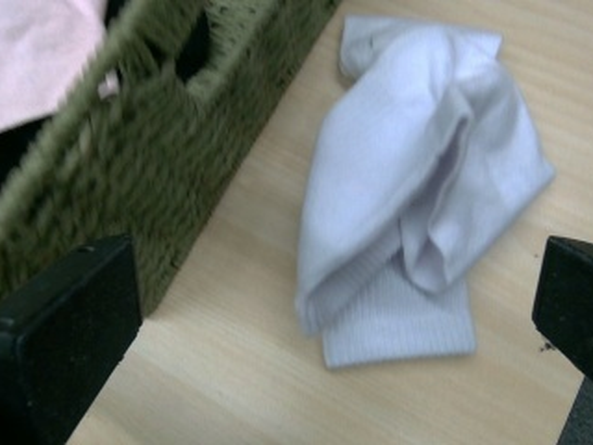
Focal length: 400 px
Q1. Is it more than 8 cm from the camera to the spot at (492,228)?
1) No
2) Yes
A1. 2

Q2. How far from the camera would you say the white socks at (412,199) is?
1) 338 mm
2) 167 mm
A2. 2

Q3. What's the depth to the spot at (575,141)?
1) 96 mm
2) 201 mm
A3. 2

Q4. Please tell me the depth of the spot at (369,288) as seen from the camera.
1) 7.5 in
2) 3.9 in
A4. 1

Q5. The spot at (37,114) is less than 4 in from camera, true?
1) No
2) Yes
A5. 1

